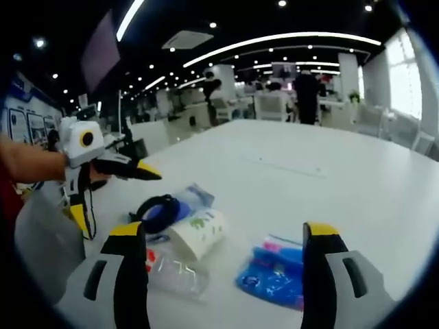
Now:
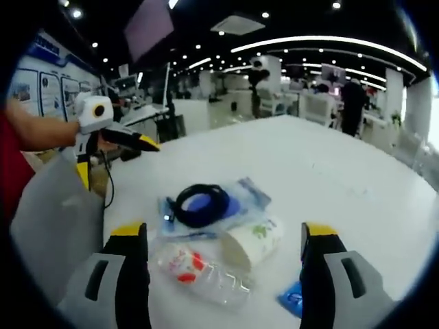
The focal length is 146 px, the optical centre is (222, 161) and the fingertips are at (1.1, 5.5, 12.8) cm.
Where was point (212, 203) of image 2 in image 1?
[165, 210]
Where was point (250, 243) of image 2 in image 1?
[190, 234]
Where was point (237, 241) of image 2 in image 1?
[179, 235]
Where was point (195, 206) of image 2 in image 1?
[152, 215]
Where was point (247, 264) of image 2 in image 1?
[191, 253]
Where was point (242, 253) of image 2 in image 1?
[185, 245]
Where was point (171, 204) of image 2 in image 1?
[133, 217]
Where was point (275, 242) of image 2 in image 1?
[216, 231]
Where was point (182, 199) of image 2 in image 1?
[143, 211]
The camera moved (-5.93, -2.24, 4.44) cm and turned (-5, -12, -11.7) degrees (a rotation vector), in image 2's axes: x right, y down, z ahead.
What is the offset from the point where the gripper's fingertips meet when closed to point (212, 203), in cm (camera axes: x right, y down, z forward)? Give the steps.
Match in image 1: (165, 210)
Lens distortion: too large to triangulate
Depth by eye ≈ 27.9 cm
Right of the camera ≈ -1.9 cm
Down from the camera ≈ 8.3 cm
From the fingertips = (right, down, depth) - fingertips = (-1.9, 8.3, 27.9) - (1.1, 5.5, 12.8) = (-3.0, 2.8, 15.1) cm
Would the fingertips close on that exact spot? no
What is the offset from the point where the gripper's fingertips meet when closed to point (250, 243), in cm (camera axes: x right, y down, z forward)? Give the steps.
Match in image 1: (190, 234)
Lens distortion: too large to triangulate
Depth by eye ≈ 15.4 cm
Right of the camera ≈ 3.4 cm
Down from the camera ≈ 9.9 cm
From the fingertips = (right, down, depth) - fingertips = (3.4, 9.9, 15.4) - (1.1, 5.5, 12.8) = (2.3, 4.4, 2.6) cm
Would the fingertips close on that exact spot? no
